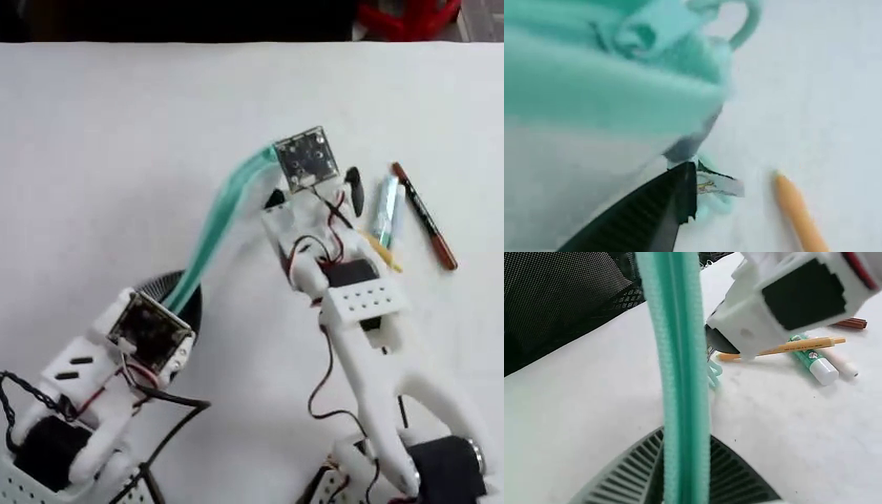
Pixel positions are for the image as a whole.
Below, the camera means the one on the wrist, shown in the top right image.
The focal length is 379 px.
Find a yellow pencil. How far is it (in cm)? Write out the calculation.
Pixel: (811, 245)
Edges: (802, 250), (823, 239)
Size in the image = √((823 - 802)² + (250 - 239)²) = 24 px
Real size ≈ 1.2 cm
Depth = focal length × real size / size in the image = 379 × 1.2 / 24 = 18.9 cm
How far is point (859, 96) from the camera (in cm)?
25.3
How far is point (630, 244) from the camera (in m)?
0.093
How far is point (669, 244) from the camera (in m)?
0.112
